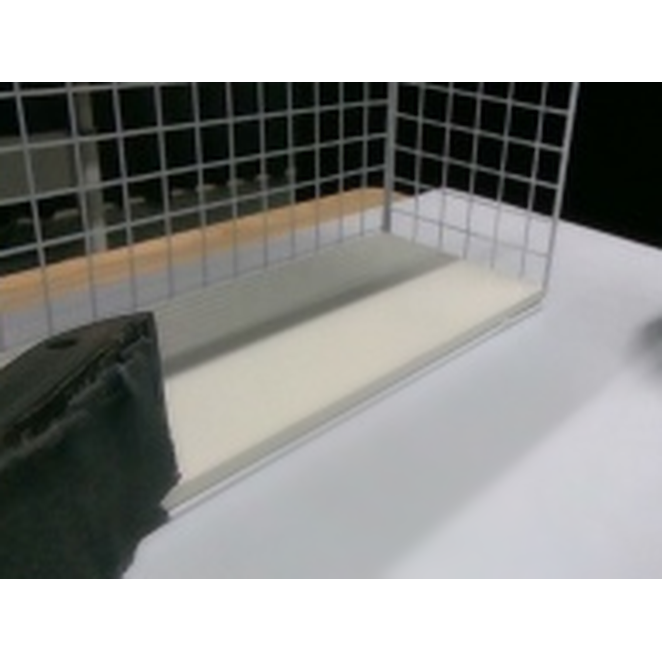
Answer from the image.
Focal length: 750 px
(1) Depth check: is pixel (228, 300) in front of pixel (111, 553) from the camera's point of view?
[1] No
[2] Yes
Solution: 1
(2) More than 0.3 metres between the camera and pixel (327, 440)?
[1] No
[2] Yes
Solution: 2
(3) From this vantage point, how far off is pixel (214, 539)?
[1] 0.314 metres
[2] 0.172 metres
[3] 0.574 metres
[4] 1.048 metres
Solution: 1
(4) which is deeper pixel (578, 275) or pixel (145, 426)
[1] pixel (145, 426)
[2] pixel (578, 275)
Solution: 2
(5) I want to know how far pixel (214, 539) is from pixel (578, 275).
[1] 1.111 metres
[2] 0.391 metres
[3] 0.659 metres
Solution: 2
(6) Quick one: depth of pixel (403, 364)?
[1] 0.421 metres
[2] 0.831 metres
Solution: 1
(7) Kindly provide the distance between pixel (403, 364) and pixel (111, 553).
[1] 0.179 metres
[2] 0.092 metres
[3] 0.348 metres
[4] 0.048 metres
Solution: 3
